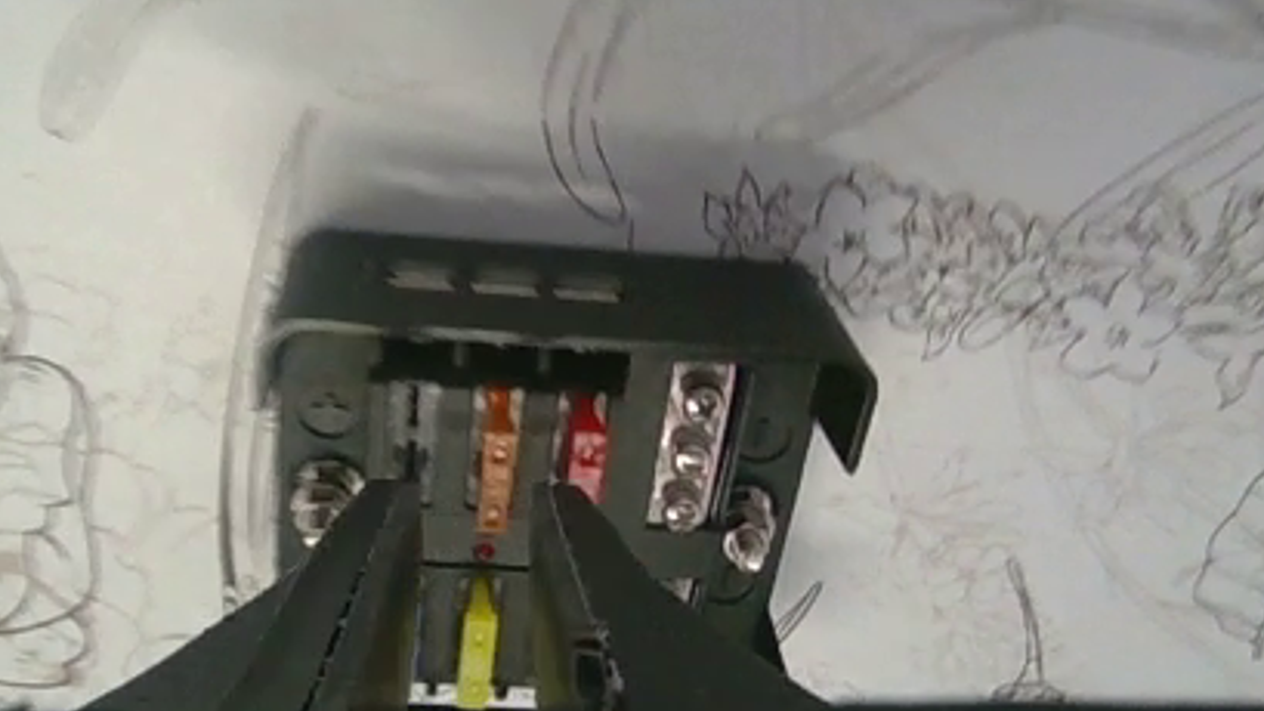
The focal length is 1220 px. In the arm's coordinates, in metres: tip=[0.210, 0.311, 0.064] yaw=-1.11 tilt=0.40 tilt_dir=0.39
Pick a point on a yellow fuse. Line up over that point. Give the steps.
Yellow fuse: pixel (477, 616)
Where the gripper would land: (447, 406)
Gap right in the picture ≈ 0.004 m
Gap up in the picture ≈ -0.037 m
Picture right, in the arm's axes = (cos(yaw), sin(yaw)) = (cos(-1.11), sin(-1.11)) = (0.445, -0.896)
Picture up, in the arm's axes = (-sin(yaw), cos(yaw)) = (0.896, 0.445)
Move = gap right · picture right + gap up · picture up = 0.004 · (0.445, -0.896) + (-0.037) · (0.896, 0.445) = (-0.031, -0.020) m
New position = tip + move = (0.210, 0.311) + (-0.031, -0.020) = (0.179, 0.291) m
Length of the move = √((-0.031)² + (-0.020)²) = 0.037 m
Lined up to begin with (within 0.02 m)? 0.037 ≥ 0.02, so no
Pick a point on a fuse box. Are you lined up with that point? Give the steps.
Fuse box: pixel (477, 372)
Where the gripper would land: (447, 406)
Gap right in the picture ≈ 0.004 m
Gap up in the picture ≈ 0.004 m
Picture right, in the arm's axes = (cos(yaw), sin(yaw)) = (cos(-1.11), sin(-1.11)) = (0.445, -0.896)
Picture up, in the arm's axes = (-sin(yaw), cos(yaw)) = (0.896, 0.445)
Move = gap right · picture right + gap up · picture up = 0.004 · (0.445, -0.896) + 0.004 · (0.896, 0.445) = (0.005, -0.002) m
New position = tip + move = (0.210, 0.311) + (0.005, -0.002) = (0.215, 0.309) m
Length of the move = √(0.005² + (-0.002)²) = 0.005 m
Lined up (within 0.02 m)? 0.005 < 0.02, so yes
